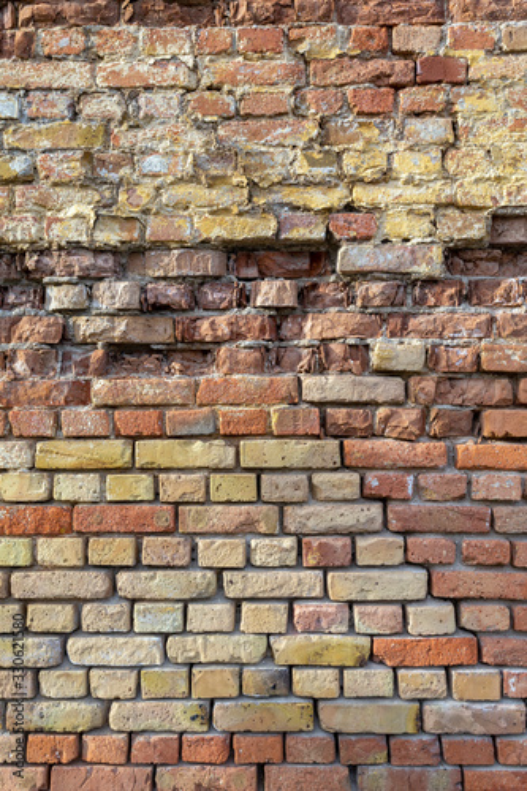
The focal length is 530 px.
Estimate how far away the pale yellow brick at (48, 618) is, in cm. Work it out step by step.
Endpoints: (26, 617), (78, 618)
Physical span: about 15.3 cm
Span in the image = sqrt((78 - 26)^2 + (618 - 617)^2) = 52 px
Distance = focal length * physical span / span in the image = 530 * 15.3 / 52 = 155.9 cm
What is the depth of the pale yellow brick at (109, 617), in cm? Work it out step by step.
Endpoints: (81, 618), (130, 617)
Physical span: about 14.6 cm
Span in the image = sqrt((130 - 81)^2 + (618 - 617)^2) = 49 px
Distance = focal length * physical span / span in the image = 530 * 14.6 / 49 = 157.9 cm
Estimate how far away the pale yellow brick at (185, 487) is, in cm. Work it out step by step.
Endpoints: (159, 488), (206, 487)
Physical span: about 14.2 cm
Span in the image = sqrt((206 - 159)^2 + (488 - 487)^2) = 47 px
Distance = focal length * physical span / span in the image = 530 * 14.2 / 47 = 160.1 cm
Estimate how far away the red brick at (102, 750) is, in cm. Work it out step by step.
Endpoints: (81, 748), (128, 748)
Physical span: about 13.6 cm
Span in the image = 128 - 81 = 47 px
Distance = focal length * physical span / span in the image = 530 * 13.6 / 47 = 153.4 cm
